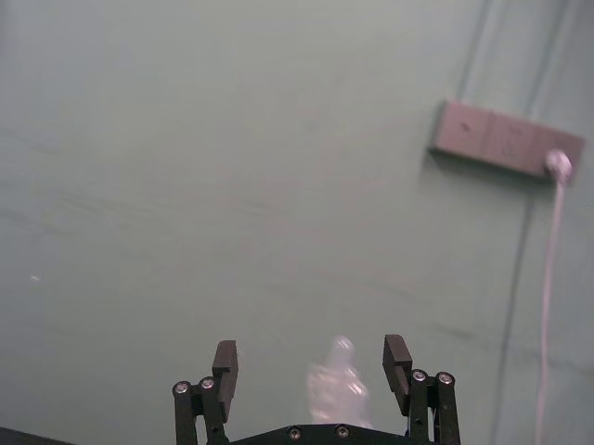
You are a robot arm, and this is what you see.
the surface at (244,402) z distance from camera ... 700 millimeters
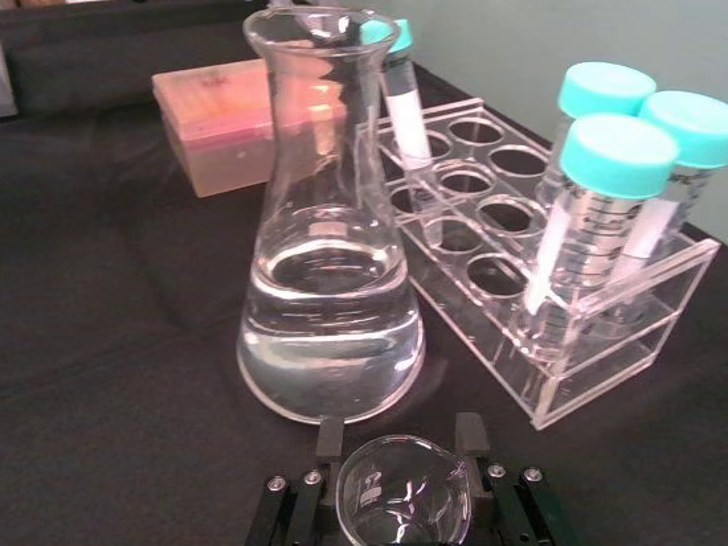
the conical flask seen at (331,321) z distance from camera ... 196 millimeters
